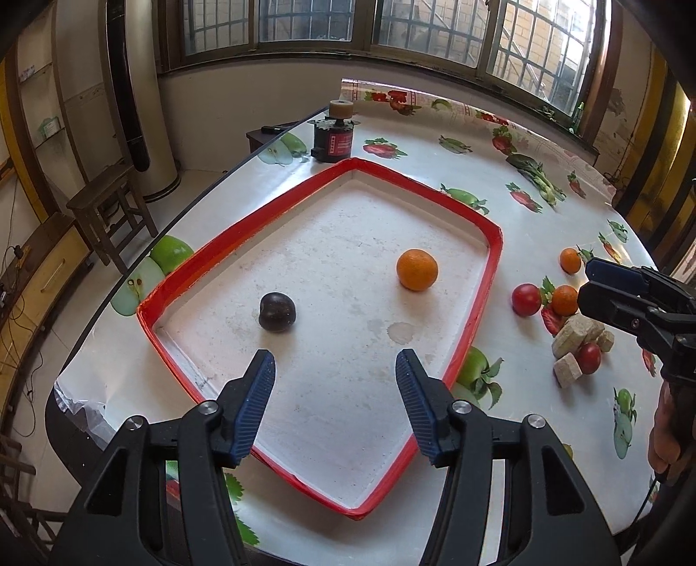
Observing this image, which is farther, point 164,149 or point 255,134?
point 164,149

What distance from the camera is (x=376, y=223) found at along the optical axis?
0.28 m

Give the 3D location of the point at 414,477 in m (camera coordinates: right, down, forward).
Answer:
(0.051, 0.124, 0.135)

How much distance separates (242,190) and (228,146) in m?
1.64

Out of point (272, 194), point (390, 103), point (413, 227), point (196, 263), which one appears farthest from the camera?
point (390, 103)

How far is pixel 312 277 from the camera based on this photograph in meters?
0.23

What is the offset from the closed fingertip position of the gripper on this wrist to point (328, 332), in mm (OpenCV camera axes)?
(-5, -1, 65)

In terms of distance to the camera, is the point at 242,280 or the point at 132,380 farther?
the point at 242,280

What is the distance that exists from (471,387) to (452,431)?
132mm

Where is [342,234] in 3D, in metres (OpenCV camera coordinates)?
(0.008, -0.050, 0.261)

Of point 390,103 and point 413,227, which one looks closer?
point 413,227

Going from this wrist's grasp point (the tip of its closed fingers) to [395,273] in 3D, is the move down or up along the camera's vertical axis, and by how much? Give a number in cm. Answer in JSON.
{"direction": "up", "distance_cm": 4.6}

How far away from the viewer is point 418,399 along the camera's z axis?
3.31 inches

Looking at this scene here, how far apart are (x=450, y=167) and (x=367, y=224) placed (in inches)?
9.72

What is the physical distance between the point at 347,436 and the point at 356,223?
202 mm

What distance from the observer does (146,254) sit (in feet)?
0.66

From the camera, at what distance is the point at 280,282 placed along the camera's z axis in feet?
0.72

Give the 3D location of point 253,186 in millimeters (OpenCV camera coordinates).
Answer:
(-96, -118, 295)

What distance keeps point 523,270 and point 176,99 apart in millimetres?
2089

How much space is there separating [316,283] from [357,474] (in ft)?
0.49

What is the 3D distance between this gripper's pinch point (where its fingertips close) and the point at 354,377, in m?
0.06

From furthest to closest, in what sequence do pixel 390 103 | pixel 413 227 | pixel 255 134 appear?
pixel 255 134, pixel 390 103, pixel 413 227

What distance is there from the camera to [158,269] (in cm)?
20.2

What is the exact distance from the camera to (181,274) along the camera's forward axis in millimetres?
187

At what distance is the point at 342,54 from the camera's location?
955mm

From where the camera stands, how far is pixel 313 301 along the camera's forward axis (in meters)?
0.21

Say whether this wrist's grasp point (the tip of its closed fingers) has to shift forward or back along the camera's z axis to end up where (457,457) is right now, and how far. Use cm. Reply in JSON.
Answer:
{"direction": "back", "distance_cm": 7.5}
